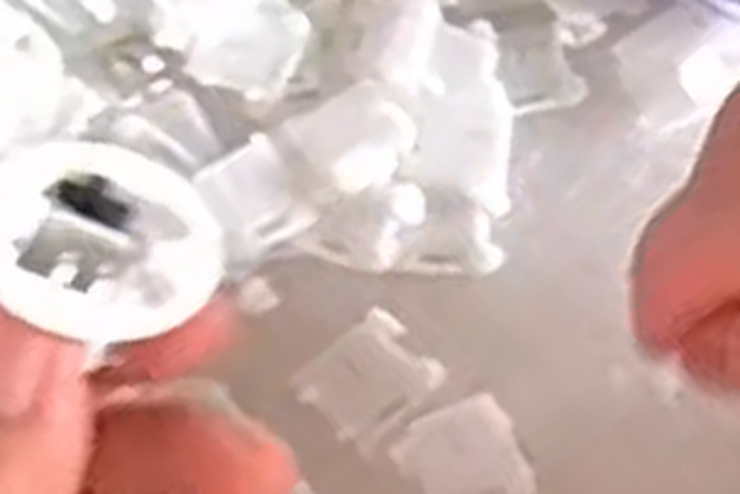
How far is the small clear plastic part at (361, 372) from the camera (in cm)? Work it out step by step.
Edge pixels: (307, 406), (399, 320)
Physical size ≈ 2.2 cm
Size in the image = sqrt((399 - 307)^2 + (406 - 320)^2) = 126 px
Focal length ≈ 1850 px
Distance from the camera = focal length * physical size / size in the image = 1850 * 2.2 / 126 = 32.3 cm
